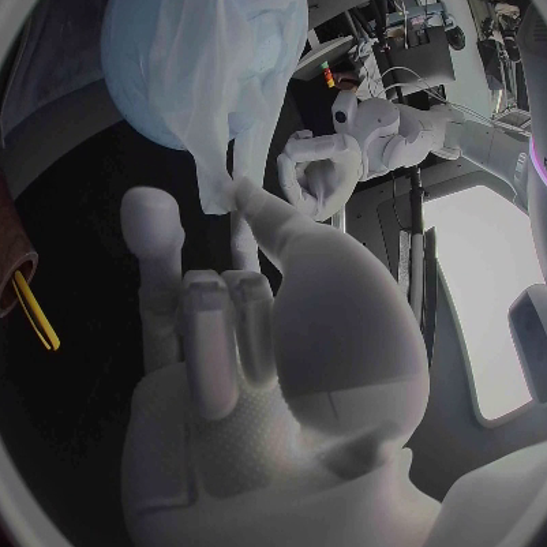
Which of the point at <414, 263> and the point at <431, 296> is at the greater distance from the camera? point at <414, 263>
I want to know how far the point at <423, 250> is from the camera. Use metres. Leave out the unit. 0.49
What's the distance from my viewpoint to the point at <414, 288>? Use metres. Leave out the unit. 0.49
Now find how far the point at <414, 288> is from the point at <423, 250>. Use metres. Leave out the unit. 0.12
